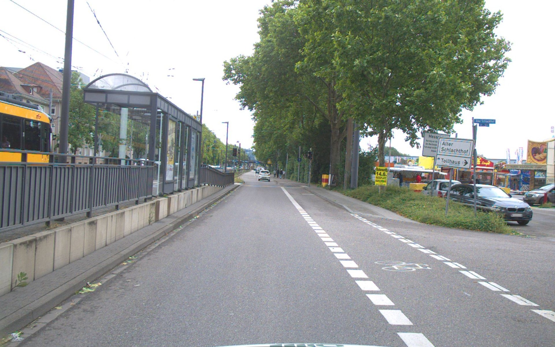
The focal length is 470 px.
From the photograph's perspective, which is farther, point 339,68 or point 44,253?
point 339,68

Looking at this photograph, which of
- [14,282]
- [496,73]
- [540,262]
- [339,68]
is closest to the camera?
[14,282]

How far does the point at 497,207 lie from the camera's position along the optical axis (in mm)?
17832

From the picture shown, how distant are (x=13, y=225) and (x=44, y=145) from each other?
792 inches

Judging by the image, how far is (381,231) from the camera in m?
12.2

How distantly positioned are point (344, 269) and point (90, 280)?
367 centimetres

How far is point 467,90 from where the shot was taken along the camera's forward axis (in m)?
22.3

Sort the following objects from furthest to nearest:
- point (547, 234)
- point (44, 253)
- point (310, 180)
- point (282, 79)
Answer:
point (310, 180)
point (282, 79)
point (547, 234)
point (44, 253)

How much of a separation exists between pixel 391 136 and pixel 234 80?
17.0 metres

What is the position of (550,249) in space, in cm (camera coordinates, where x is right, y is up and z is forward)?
(629, -175, 1093)

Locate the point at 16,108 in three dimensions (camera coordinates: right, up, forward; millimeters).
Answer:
(-11261, 2502, 19833)

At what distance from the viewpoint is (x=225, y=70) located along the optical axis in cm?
3967

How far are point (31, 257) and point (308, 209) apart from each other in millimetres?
13768

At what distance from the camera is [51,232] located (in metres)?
5.92

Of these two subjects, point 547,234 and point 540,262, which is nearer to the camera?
point 540,262

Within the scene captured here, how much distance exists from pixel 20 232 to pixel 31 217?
0.84ft

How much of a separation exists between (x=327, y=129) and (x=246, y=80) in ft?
34.3

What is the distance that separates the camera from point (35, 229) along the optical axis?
19.5 ft

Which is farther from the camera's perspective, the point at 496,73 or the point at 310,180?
the point at 310,180

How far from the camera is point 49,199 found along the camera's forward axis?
603 centimetres

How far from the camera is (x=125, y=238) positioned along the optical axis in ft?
29.0

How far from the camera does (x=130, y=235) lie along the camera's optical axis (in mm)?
9283

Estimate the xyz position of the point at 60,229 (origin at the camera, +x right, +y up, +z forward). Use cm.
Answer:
(-293, -75, 618)
